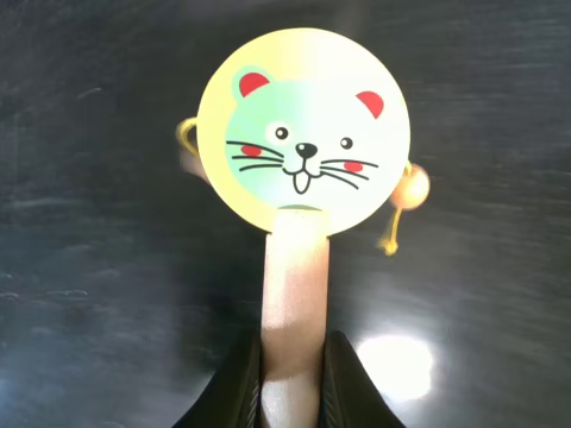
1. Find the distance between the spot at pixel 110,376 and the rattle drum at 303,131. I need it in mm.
116 mm
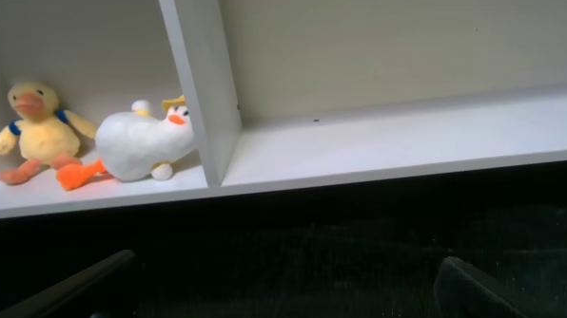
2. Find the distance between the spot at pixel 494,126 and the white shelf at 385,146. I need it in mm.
140 mm
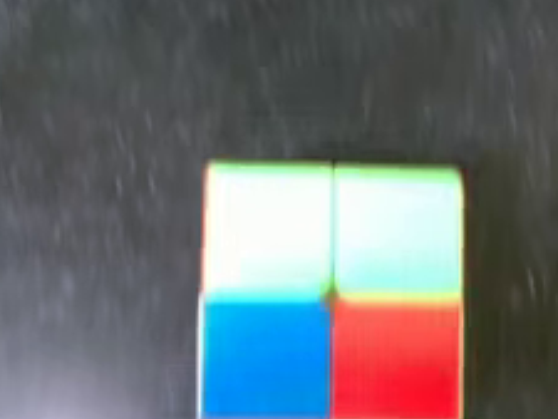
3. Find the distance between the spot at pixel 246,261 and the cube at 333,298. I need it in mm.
18 mm
